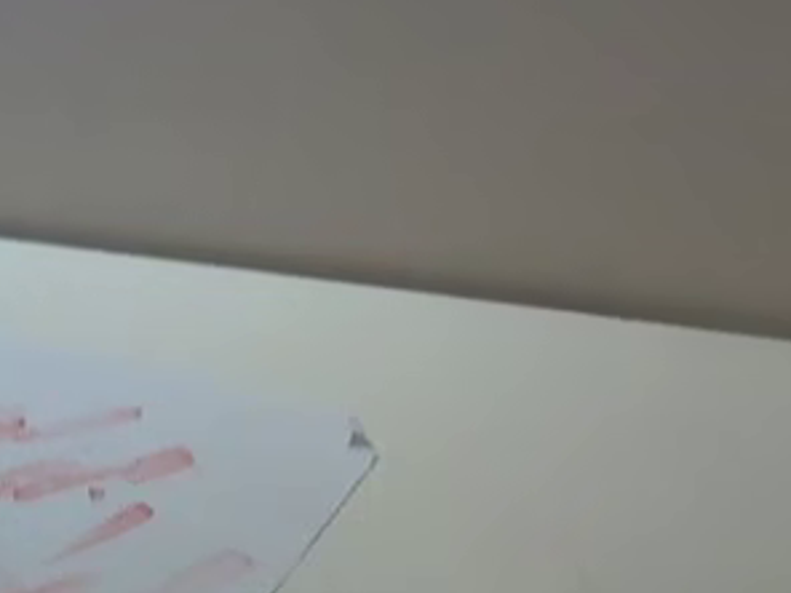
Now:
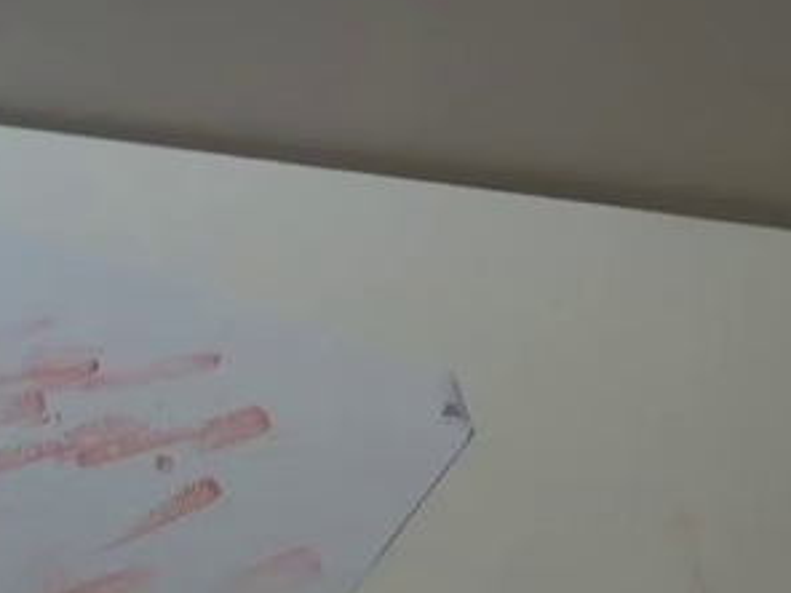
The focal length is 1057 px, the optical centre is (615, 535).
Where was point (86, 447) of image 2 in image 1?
[20, 485]
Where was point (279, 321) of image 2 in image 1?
[193, 380]
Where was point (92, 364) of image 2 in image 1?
[18, 421]
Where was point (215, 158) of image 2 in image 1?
[120, 255]
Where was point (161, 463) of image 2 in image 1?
[94, 494]
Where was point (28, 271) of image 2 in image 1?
out of view
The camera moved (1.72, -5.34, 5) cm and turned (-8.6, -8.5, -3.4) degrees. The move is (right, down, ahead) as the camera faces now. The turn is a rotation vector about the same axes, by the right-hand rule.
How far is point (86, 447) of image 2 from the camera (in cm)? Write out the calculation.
In image 1: (20, 485)
Lens distortion: small
Without the rotation = (20, 485) rotated by (8.6, 8.5, 3.4) degrees = (211, 303)
Parallax in y = 303 − 447 = -144 px
Pixels from centre = 303 − 535 = -232 px
Depth = (focal length × move down − pixels from centre × move ahead) / parallax = (1057 × (-5.34) − (-232) × 5) / (-144) = (-5644.38 − (-1160)) / (-144) = -4484.38 / (-144) = 31.1 cm
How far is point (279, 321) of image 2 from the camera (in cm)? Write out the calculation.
In image 1: (193, 380)
Lens distortion: small
Without the rotation = (193, 380) rotated by (8.6, 8.5, 3.4) degrees = (369, 204)
Parallax in y = 204 − 321 = -117 px
Pixels from centre = 204 − 535 = -331 px
Depth = (focal length × move down − pixels from centre × move ahead) / parallax = (1057 × (-5.34) − (-331) × 5) / (-117) = (-5644.38 − (-1655)) / (-117) = -3989.38 / (-117) = 34.1 cm
